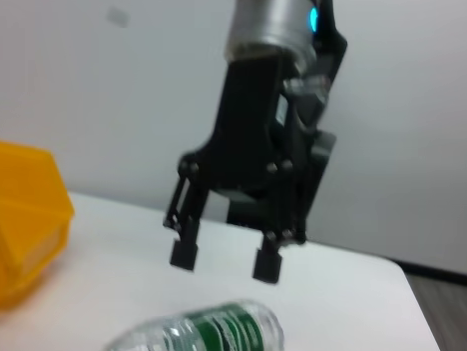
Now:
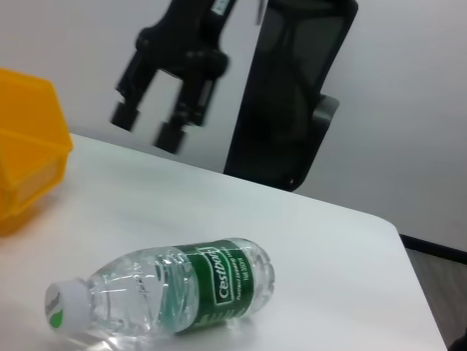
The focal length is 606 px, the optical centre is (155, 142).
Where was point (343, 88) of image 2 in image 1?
[342, 120]
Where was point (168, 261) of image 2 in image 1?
[176, 332]
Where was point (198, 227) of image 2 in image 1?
[204, 285]
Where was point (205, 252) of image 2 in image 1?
[212, 319]
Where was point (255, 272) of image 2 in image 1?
[264, 335]
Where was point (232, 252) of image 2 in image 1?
[239, 317]
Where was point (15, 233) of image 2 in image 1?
[21, 307]
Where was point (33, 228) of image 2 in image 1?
[39, 300]
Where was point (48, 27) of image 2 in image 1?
[44, 91]
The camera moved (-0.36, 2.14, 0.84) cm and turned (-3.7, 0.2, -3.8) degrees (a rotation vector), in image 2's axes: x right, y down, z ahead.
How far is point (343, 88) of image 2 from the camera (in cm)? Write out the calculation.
Same point in image 1: (342, 120)
Lens distortion: small
With the camera's turn undone = (342, 120) rotated by (3.7, -0.2, 3.8) degrees = (343, 93)
Parallax in y = 93 - 88 = 5 px, too small to triangulate
Depth by eye ~ 244.2 cm
